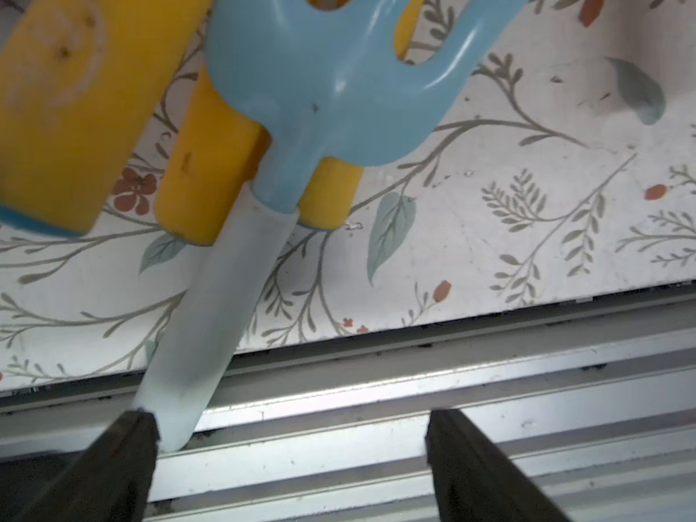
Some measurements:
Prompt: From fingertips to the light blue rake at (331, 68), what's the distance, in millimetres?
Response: ~81 millimeters

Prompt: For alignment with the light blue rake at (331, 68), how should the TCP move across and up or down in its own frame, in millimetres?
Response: right: 7 millimeters, then up: 76 millimeters

